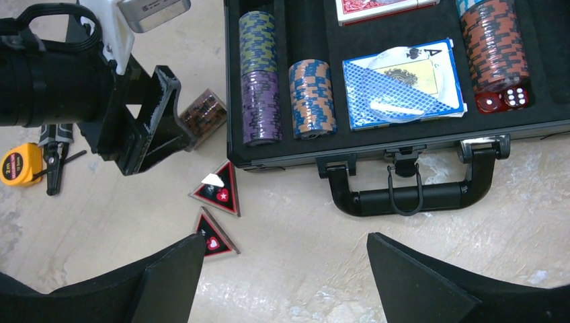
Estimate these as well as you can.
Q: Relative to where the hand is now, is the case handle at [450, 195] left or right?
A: right
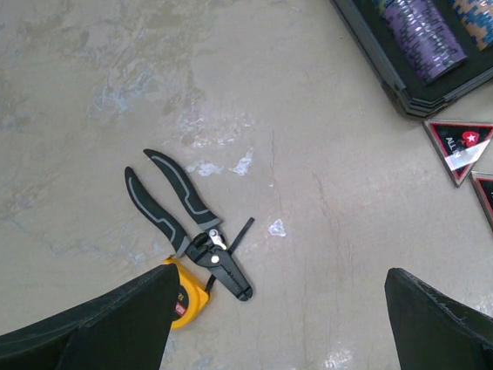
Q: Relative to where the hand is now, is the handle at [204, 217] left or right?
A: left
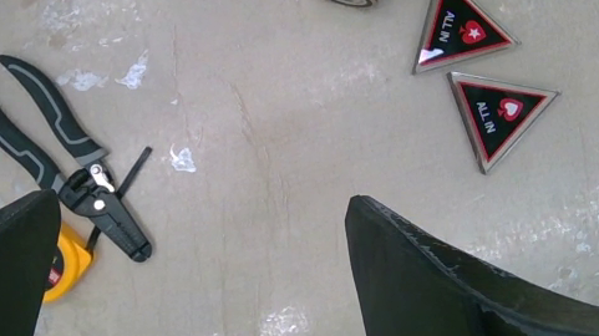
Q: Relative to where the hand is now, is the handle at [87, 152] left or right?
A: left
